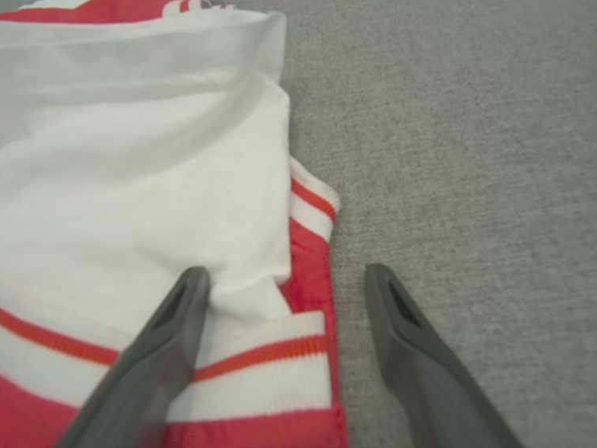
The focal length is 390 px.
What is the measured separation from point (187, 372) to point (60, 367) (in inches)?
1.24

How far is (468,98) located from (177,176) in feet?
0.33

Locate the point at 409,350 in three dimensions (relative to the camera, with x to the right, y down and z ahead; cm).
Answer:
(2.2, 2.5, 7.8)

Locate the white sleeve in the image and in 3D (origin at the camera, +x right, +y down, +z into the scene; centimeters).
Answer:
[96, 199], at (-6.3, -0.8, 11.9)

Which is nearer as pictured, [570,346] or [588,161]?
[570,346]

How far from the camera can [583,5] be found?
0.561 ft

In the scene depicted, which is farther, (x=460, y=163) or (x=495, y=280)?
(x=460, y=163)

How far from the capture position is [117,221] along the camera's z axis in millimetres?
112

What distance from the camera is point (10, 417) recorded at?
0.272 feet

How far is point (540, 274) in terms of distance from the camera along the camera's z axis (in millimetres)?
96

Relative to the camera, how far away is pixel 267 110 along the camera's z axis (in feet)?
0.43

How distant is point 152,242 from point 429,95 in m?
0.11

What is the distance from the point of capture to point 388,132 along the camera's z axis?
0.443ft

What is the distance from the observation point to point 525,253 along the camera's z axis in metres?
0.10

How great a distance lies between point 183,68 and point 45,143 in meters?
0.05

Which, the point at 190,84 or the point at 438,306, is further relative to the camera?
the point at 190,84

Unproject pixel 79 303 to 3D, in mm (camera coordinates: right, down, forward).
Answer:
(-58, 21, 98)

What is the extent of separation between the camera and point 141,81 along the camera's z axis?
0.13 m
